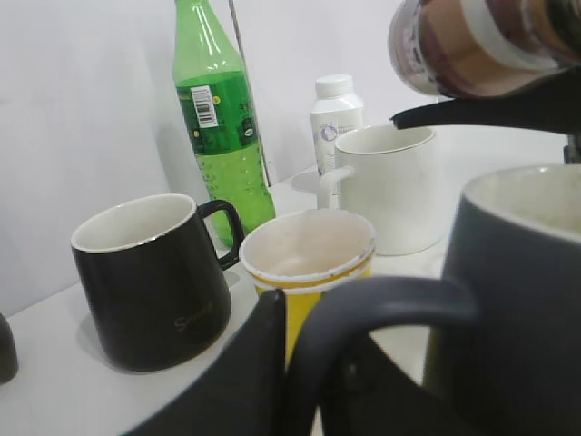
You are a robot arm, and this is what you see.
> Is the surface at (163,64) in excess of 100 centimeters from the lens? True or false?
false
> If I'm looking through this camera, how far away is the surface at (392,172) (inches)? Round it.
13 inches
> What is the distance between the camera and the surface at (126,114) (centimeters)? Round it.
43 centimeters
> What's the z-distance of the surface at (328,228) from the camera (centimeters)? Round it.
25 centimeters
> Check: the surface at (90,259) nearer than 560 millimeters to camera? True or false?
true
